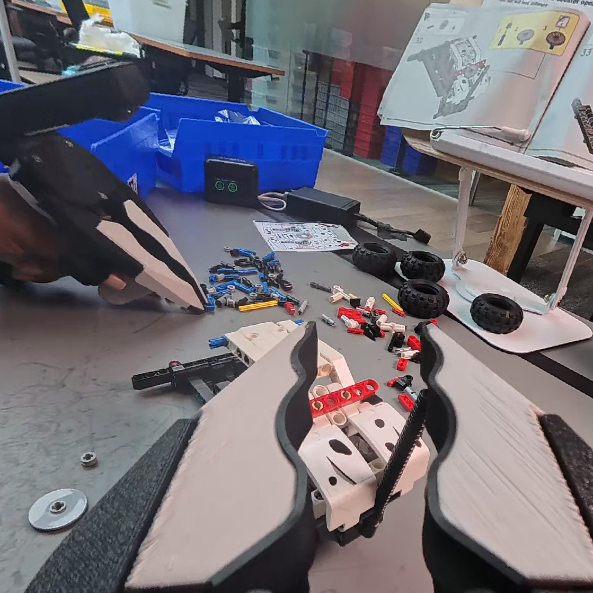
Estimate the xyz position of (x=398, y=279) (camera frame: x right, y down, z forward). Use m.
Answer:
(0.131, -0.018, 0.535)

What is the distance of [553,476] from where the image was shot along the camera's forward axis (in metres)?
0.067

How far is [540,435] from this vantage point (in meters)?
0.077

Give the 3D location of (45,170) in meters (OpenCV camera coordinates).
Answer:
(-0.162, -0.077, 0.340)

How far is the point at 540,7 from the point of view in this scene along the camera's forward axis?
434 mm

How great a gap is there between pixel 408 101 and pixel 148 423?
436 mm

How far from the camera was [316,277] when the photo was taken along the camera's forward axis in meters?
0.511

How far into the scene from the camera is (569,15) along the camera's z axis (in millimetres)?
400

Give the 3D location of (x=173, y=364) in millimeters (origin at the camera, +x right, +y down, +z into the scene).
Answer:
(-82, 51, 310)

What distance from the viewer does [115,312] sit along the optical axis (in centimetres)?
39.6

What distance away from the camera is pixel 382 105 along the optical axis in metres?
0.538

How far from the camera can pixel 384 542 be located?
20.7cm

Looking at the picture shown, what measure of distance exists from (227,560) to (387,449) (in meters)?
0.127

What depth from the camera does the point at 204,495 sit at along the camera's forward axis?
0.074 metres
